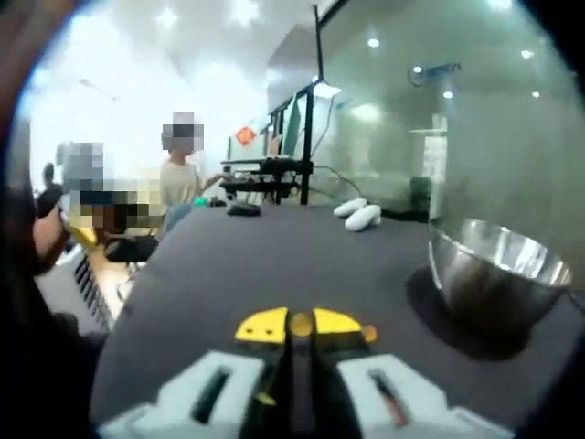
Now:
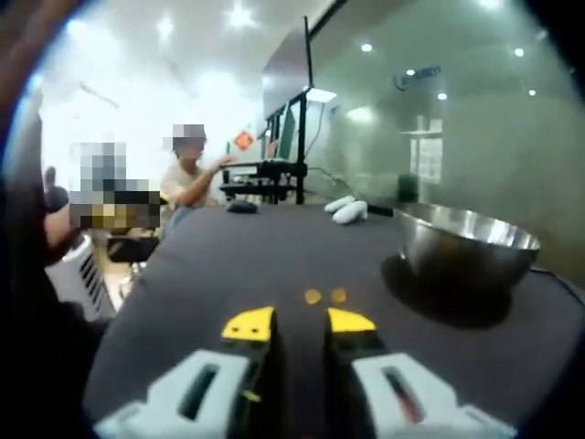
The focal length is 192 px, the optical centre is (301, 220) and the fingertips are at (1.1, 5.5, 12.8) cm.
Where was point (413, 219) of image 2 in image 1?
[454, 243]
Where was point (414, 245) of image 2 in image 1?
[451, 271]
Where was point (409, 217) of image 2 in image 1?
[450, 240]
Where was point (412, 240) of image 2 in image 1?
[450, 265]
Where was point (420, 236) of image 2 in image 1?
[458, 262]
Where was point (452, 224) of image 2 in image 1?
[484, 244]
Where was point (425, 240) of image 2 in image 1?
[464, 268]
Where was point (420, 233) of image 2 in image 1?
[460, 260]
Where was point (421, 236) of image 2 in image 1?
[460, 263]
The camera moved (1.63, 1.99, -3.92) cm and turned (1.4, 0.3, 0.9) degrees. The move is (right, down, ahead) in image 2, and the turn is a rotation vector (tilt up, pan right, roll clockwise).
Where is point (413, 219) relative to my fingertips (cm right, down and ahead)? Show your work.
Same point in image 1: (454, 243)
Lens distortion: too large to triangulate
Depth by eye ≈ 14.8 cm
Right of the camera ≈ 9.8 cm
Down from the camera ≈ -0.2 cm
Offset = (right, down, depth) − fingertips = (9.8, -0.2, 14.8) − (1.1, 5.5, 12.8) = (8.7, -5.7, 2.0) cm
Is that point where the fingertips would close? no
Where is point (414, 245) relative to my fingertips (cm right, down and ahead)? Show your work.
Same point in image 1: (451, 271)
Lens distortion: too large to triangulate
Depth by eye ≈ 15.6 cm
Right of the camera ≈ 10.5 cm
Down from the camera ≈ 2.3 cm
Offset = (right, down, depth) − fingertips = (10.5, 2.3, 15.6) − (1.1, 5.5, 12.8) = (9.4, -3.2, 2.8) cm
Is that point where the fingertips would close? no
